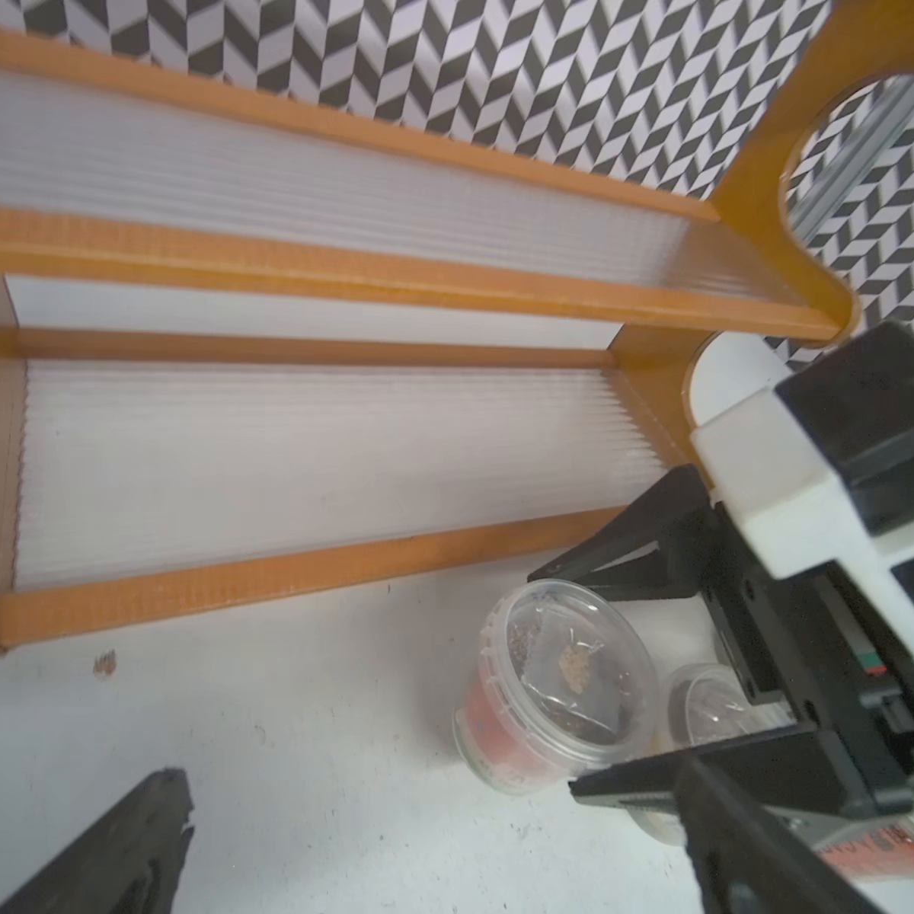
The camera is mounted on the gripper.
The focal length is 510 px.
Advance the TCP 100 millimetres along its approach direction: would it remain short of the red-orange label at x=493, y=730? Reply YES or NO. NO
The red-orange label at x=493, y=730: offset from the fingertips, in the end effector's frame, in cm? The hand-frame displacement from the fingertips to the red-orange label at x=493, y=730 is 3.4 centimetres to the right, 7.9 centimetres down and 7.5 centimetres forward.
